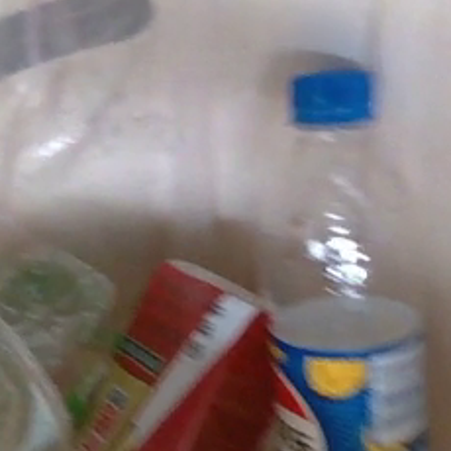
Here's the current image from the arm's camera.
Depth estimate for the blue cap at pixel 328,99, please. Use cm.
About 27.4 centimeters.
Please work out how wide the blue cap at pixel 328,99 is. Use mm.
About 19 millimeters, judging by the image.
